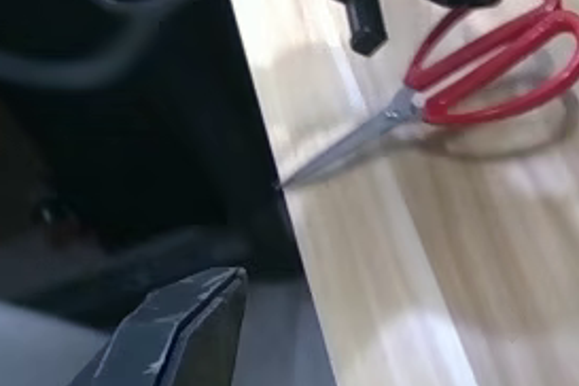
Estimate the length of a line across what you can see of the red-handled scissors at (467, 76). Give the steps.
Actual size: about 15.1 cm
Edges: (301, 181), (571, 12)
Size in the image = sqrt((571 - 301)^2 + (181 - 12)^2) = 319 px
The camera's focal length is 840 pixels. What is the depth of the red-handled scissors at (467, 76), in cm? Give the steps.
Distance from the camera = focal length * actual size / size in the image = 840 * 15.1 / 319 = 39.8 cm
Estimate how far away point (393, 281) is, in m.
0.365
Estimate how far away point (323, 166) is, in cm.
41.2
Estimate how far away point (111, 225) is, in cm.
110.1
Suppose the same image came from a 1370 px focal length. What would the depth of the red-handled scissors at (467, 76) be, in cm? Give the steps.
Distance from the camera = focal length * actual size / size in the image = 1370 * 15.1 / 319 = 64.8 cm
